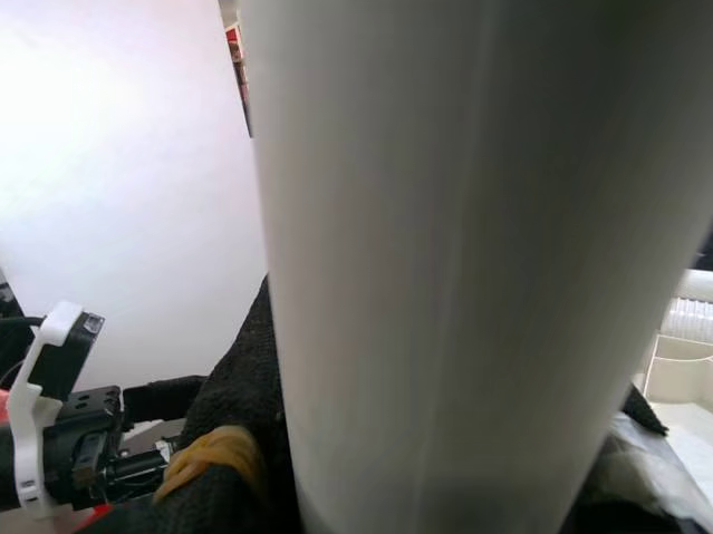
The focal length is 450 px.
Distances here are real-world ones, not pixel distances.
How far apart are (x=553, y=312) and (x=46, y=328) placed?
0.869 feet

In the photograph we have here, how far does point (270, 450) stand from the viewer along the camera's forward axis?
0.07m

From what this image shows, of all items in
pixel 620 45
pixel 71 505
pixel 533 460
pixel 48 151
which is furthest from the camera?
pixel 48 151

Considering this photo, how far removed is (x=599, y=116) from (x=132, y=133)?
0.93m

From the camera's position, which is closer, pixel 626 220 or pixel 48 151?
pixel 626 220

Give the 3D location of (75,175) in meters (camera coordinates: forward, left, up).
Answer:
(0.805, 0.508, 0.166)

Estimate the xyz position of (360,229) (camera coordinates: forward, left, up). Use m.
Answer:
(0.053, -0.001, 0.005)

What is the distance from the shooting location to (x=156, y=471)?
23.8cm

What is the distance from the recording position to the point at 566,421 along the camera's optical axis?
62mm

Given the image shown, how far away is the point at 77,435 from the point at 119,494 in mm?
39

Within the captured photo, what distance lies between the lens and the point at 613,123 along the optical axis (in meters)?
0.05

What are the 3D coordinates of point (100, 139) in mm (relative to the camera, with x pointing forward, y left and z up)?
(809, 464, 231)

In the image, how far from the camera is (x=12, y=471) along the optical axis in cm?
22.9

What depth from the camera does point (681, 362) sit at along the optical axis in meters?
0.32

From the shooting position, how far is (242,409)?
0.07 m

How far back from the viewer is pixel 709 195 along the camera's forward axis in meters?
0.05

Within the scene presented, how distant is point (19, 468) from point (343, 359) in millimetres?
257

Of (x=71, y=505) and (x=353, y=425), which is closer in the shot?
(x=353, y=425)

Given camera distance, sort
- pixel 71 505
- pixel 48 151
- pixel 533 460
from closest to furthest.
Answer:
pixel 533 460
pixel 71 505
pixel 48 151

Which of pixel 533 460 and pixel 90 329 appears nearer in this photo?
pixel 533 460

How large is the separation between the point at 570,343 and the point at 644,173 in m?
0.02

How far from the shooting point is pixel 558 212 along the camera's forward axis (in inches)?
1.94
